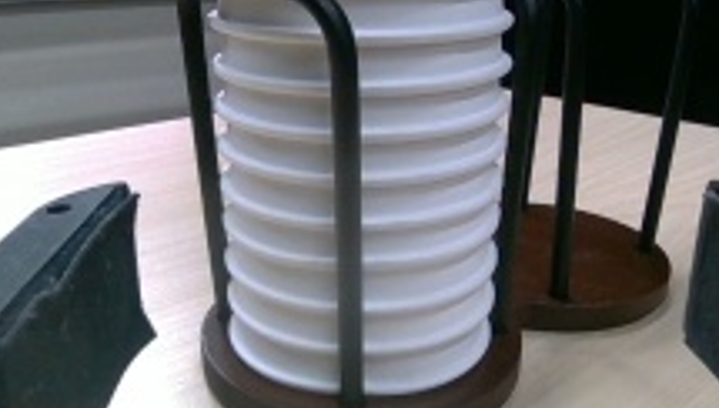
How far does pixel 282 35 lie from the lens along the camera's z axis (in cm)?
17.6

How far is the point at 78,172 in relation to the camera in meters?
0.445

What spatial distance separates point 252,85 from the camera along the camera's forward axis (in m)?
0.188

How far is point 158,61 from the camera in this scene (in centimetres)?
161.8

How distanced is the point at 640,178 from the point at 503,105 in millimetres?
277

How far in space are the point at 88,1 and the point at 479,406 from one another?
58.27 inches

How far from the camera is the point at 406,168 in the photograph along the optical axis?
188 mm

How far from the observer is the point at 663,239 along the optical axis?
1.168 feet

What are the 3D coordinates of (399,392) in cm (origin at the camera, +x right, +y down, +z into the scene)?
(1.1, 5.4, 21.1)

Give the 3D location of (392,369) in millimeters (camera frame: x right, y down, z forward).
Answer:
(9, 47, 208)

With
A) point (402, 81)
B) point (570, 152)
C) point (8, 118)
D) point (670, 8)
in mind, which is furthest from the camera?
point (8, 118)

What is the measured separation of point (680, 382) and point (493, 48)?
0.429ft

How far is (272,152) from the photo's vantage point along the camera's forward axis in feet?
0.629

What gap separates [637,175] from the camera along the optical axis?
461 mm

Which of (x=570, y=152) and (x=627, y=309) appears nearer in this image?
(x=570, y=152)

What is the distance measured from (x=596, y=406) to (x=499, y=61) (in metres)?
0.112

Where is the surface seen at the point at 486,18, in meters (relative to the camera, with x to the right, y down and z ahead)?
(0.033, -0.048, 0.188)

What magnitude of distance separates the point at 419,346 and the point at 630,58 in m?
1.104

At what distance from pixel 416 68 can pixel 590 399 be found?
123 millimetres

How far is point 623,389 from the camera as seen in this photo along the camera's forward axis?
23.7 cm

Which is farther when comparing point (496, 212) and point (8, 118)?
point (8, 118)

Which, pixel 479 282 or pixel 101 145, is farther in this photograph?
pixel 101 145

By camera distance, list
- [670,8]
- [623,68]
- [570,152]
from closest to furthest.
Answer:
1. [570,152]
2. [670,8]
3. [623,68]
